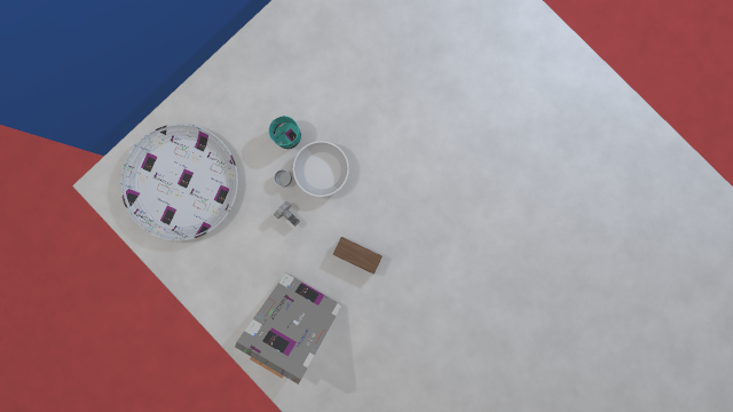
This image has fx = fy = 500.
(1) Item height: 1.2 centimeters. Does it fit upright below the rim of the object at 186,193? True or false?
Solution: True.
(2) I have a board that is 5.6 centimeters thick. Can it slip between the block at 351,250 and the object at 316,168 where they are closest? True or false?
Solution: True.
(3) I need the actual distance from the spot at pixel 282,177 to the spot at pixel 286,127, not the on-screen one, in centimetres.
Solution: 10.3 centimeters.
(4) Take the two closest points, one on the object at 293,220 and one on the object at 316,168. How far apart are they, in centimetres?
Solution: 3.8 centimeters.
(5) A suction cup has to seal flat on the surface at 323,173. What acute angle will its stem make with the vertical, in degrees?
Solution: 0 degrees.
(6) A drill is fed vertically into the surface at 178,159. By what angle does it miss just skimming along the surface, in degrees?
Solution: 90 degrees.
